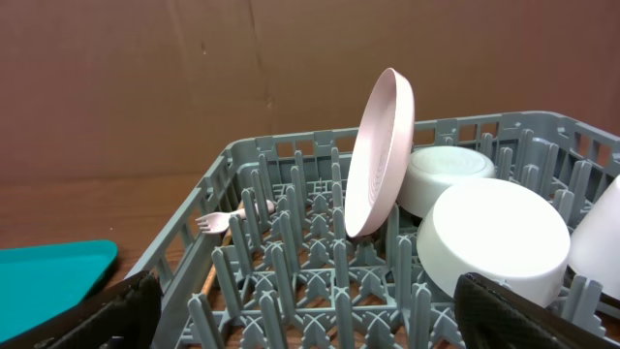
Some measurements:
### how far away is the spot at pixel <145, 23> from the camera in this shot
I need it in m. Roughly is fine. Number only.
0.55

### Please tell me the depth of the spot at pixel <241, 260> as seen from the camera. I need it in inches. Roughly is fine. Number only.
13

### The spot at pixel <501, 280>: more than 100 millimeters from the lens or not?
yep

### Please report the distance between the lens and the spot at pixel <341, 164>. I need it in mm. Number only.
498

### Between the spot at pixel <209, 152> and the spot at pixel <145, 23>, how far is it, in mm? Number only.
257

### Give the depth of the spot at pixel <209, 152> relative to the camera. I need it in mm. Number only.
652

